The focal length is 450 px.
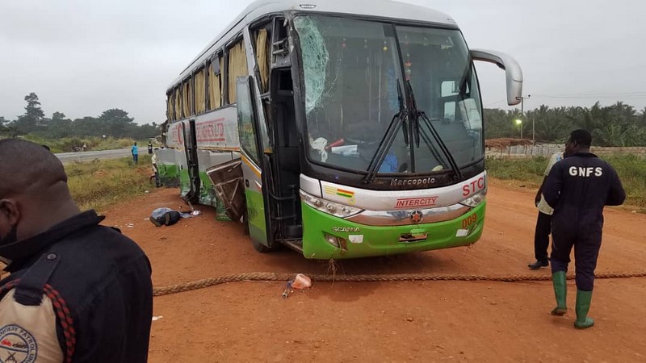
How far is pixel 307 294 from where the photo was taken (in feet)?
16.6

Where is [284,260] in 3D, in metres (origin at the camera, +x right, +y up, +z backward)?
(-0.56, -1.14, -6.48)

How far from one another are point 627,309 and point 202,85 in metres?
8.40

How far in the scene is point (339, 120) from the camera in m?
5.10

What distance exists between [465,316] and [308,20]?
3650mm

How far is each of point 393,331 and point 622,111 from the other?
49.7 m

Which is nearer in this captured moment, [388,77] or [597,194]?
[597,194]

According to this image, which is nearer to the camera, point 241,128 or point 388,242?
point 388,242

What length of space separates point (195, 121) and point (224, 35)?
10.8 ft

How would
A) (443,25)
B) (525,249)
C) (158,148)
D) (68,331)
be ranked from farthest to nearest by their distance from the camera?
(158,148), (525,249), (443,25), (68,331)

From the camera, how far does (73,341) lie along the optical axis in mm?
1160

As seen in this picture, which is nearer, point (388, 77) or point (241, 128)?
point (388, 77)

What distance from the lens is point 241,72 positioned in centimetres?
686

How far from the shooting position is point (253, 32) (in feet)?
20.2

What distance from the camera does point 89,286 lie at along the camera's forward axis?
3.94 feet

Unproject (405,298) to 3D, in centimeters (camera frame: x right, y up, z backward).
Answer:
(90, -127, -488)

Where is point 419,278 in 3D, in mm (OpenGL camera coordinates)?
(1167, -1177, -5402)

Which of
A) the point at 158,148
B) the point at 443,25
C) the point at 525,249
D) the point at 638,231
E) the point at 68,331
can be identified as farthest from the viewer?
the point at 158,148

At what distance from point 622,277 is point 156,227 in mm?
8256

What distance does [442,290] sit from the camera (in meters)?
5.07

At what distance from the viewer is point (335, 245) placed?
4.98 meters

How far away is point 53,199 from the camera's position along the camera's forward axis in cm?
134

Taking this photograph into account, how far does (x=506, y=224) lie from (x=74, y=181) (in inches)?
802
